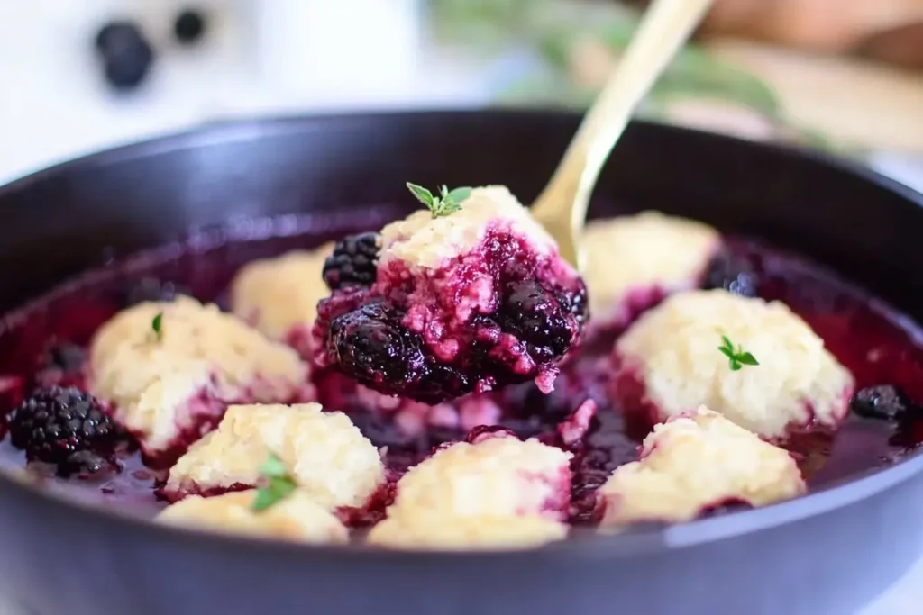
<question>Report the depth value at the whole blackberry at column 391, row 357.</question>
<answer>Roughly 13.9 in</answer>
<question>Report the depth value at the green thyme leaf at column 273, row 484.</question>
<answer>Roughly 12.6 in</answer>
<question>Report the depth value at the dumpling with berry topping at column 456, row 302.</question>
<answer>Roughly 14.0 in</answer>
